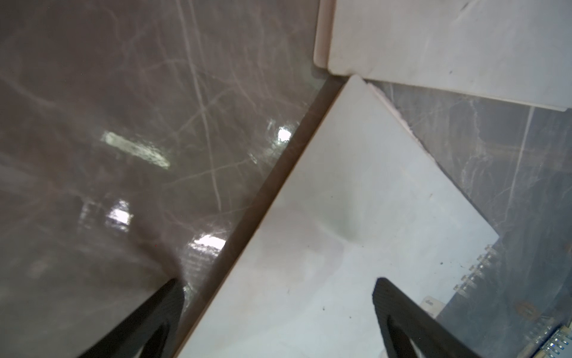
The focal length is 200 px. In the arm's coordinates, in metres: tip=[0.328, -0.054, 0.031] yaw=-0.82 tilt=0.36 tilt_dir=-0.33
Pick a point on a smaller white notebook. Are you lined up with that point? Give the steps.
Smaller white notebook: pixel (368, 215)
Going straight down, the gripper lands at: (273, 272)
Offset right in the picture ≈ 0.058 m
Offset up in the picture ≈ 0.021 m
Picture right, in the arm's axes = (cos(yaw), sin(yaw)) = (cos(-0.82), sin(-0.82)) = (0.682, -0.731)
Picture up, in the arm's axes = (-sin(yaw), cos(yaw)) = (0.731, 0.682)
Move = offset right × picture right + offset up × picture up = 0.058 × (0.682, -0.731) + 0.021 × (0.731, 0.682) = (0.055, -0.028) m
Goal = tip + move = (0.328, -0.054) + (0.055, -0.028) = (0.383, -0.082) m
Distance to move = √(0.055² + (-0.028)²) = 0.062 m
Lined up (within 0.02 m)? 0.062 ≥ 0.02, so no
